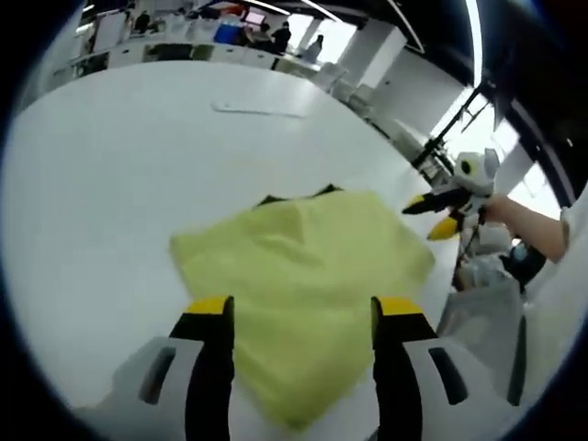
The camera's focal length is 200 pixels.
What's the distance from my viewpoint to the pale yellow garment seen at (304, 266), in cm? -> 19.8 cm, roughly.
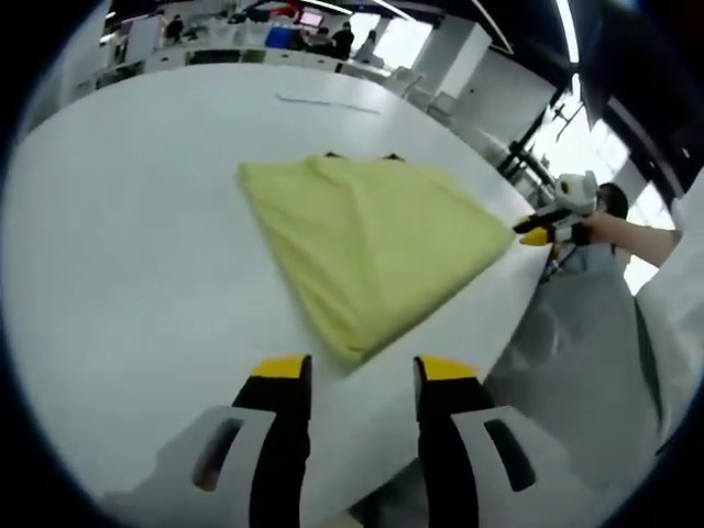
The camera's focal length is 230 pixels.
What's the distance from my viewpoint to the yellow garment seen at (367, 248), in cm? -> 19.5 cm, roughly.
